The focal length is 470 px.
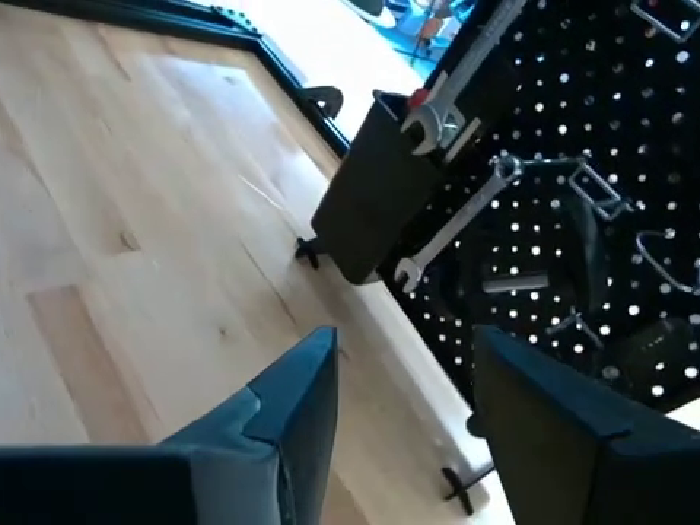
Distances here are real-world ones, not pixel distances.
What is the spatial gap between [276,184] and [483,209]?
1.005 ft

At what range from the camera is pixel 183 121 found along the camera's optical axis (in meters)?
0.522

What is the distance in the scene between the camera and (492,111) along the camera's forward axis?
0.273 m

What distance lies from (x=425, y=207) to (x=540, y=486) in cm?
27.6

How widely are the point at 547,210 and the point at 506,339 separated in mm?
271

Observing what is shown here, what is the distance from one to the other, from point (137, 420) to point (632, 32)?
39.6cm

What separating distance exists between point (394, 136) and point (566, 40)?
13.7 cm

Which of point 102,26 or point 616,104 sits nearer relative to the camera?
point 616,104

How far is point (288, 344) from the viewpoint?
0.391m

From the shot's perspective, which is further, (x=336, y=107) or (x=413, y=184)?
(x=336, y=107)

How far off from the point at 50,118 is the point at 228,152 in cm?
16.6

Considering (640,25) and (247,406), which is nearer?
(247,406)

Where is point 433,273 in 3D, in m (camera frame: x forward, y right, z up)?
(0.312, 0.056, -0.007)

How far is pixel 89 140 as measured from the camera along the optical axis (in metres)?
0.430

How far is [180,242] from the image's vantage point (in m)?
0.404

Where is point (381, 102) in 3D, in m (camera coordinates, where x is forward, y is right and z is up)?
(0.340, 0.023, 0.115)

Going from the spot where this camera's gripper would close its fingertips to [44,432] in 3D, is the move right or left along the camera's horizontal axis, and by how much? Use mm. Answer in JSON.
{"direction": "left", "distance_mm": 183}

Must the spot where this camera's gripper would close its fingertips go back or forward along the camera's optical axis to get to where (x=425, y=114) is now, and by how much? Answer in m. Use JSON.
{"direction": "forward", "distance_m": 0.169}

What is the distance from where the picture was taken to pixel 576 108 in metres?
0.328

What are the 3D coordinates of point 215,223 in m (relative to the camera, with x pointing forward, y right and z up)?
(0.441, -0.124, 0.036)

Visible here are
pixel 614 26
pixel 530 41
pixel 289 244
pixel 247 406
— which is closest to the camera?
pixel 247 406

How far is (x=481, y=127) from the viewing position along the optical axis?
0.921 ft

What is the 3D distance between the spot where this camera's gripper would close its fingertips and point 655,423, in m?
0.055

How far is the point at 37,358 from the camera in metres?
0.287

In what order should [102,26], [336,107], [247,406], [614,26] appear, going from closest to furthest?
[247,406] → [614,26] → [102,26] → [336,107]

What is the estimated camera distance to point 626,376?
1.021 feet

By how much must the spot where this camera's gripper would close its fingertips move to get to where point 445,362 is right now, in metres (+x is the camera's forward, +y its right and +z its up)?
(0.323, 0.074, -0.073)
